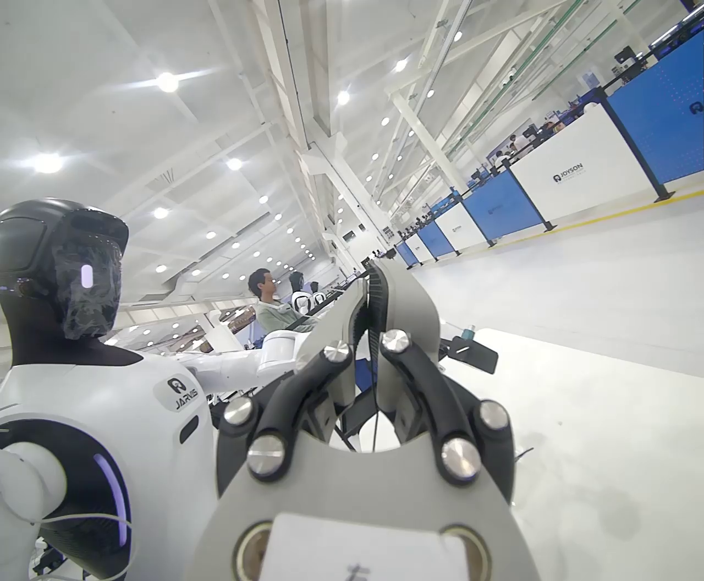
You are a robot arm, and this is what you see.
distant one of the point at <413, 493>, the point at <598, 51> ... the point at <598, 51>
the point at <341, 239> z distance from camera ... 21.5 feet
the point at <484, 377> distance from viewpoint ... 2.5 feet
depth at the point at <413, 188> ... 20.8 feet
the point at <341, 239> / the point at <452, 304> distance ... 11.7 feet
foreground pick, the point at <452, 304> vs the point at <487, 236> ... the point at <452, 304>
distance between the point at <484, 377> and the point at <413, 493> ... 2.7 feet
